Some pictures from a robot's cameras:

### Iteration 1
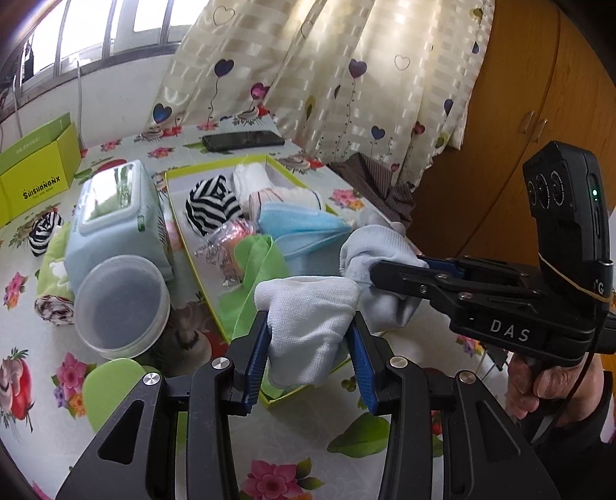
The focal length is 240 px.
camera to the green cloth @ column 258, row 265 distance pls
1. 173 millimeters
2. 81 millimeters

1.

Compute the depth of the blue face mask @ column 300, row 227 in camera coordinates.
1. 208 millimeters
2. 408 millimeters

1.

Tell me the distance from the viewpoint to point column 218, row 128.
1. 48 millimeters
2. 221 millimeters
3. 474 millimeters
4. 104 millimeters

3.


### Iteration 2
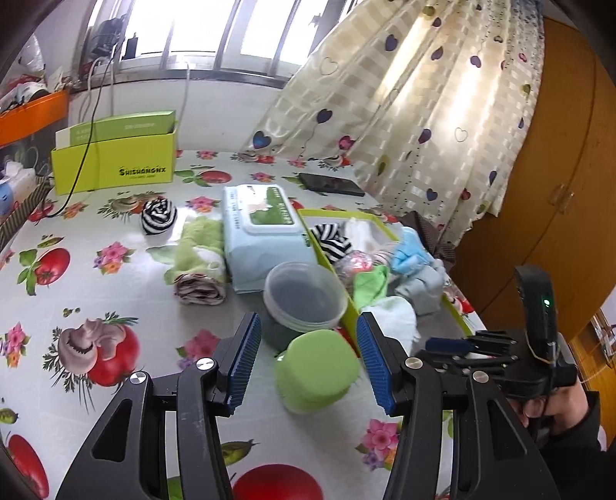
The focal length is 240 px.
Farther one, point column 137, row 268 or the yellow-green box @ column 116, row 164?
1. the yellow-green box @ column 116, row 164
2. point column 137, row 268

1.

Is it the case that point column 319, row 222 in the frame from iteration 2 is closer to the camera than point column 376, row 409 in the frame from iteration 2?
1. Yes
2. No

2.

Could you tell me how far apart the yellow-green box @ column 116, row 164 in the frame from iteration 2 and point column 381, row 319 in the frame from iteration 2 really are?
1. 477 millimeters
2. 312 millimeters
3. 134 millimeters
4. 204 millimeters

1.

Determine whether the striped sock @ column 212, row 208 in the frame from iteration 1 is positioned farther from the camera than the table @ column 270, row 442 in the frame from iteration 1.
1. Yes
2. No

1.

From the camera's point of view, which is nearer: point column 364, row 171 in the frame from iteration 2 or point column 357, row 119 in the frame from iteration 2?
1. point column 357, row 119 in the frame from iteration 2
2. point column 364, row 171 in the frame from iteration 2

1.

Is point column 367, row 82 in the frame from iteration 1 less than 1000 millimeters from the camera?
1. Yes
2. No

1.

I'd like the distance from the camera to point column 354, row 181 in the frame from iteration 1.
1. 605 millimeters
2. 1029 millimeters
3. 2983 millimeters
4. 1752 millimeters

1.

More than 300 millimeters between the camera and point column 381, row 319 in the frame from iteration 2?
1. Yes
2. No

2.

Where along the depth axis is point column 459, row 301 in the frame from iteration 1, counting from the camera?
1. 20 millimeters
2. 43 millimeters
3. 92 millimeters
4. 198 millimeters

3.

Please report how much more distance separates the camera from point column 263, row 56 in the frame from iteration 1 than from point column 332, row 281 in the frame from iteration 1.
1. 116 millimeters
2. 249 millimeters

2.

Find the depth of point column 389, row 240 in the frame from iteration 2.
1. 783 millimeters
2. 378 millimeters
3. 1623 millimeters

2.

